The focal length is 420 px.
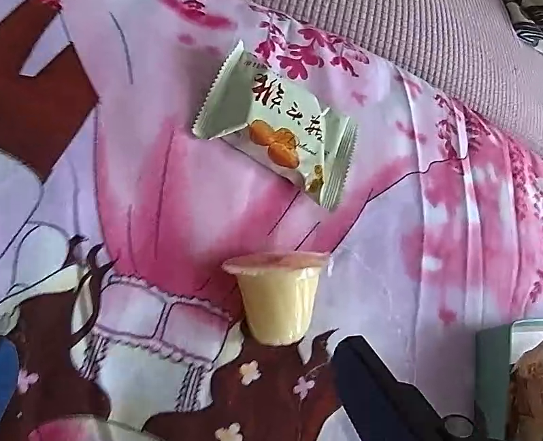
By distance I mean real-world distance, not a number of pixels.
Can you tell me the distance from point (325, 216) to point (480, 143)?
0.595 feet

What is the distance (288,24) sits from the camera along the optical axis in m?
0.27

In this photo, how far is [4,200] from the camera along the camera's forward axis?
0.15m

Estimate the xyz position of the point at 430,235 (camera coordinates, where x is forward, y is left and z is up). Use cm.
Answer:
(24.9, -10.1, -0.9)

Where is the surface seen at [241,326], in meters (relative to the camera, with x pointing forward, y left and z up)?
(0.184, 0.012, -0.047)

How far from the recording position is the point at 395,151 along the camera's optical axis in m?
0.26

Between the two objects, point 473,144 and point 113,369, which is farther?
point 473,144

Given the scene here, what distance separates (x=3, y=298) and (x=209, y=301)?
8.8cm

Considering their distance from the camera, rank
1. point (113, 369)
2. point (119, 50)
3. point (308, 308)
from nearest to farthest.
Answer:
point (113, 369) < point (308, 308) < point (119, 50)

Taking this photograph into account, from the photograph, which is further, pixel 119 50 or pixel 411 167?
pixel 411 167

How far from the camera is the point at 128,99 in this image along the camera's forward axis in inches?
7.46

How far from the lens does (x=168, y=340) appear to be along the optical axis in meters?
0.17

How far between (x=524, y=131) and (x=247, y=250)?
34.6cm

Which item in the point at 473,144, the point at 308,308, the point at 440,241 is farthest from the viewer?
the point at 473,144

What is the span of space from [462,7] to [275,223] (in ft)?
1.17

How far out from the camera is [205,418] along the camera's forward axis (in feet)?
0.53

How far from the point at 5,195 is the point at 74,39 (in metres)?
0.10

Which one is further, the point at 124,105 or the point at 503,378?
the point at 503,378

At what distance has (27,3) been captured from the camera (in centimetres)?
18.5

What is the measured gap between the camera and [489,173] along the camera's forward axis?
0.992 ft

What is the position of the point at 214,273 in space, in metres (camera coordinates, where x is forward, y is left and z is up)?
(0.184, 0.025, -0.024)

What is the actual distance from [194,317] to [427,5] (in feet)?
1.18

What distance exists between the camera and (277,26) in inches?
10.29
